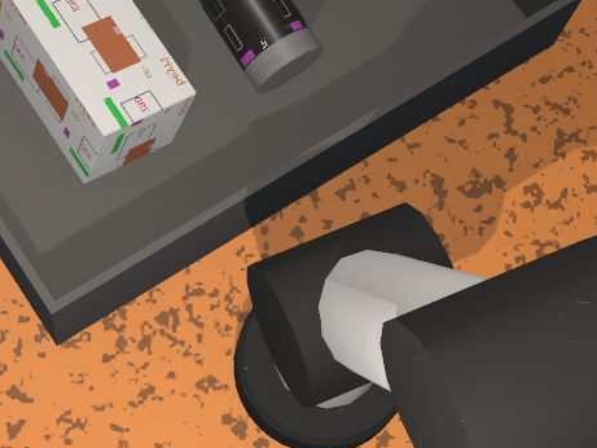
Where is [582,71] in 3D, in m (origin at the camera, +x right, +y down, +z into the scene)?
(0.194, -0.104, 1.032)

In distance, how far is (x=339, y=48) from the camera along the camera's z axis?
101.4 cm

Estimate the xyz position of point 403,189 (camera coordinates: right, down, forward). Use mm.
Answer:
(69, -23, 988)

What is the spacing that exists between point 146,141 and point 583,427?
46.2cm

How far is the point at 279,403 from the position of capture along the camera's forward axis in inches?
35.26

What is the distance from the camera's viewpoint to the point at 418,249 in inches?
30.35

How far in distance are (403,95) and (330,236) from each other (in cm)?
17.1

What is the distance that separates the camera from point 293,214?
38.35 inches

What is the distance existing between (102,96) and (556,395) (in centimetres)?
43.9

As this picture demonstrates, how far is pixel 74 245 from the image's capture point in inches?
37.27

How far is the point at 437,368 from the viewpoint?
1.780ft

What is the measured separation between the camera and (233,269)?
3.139ft

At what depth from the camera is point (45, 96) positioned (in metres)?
0.933

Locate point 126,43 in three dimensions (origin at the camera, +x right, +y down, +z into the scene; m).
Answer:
(-0.108, -0.113, 0.925)

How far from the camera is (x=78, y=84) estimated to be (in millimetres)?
900
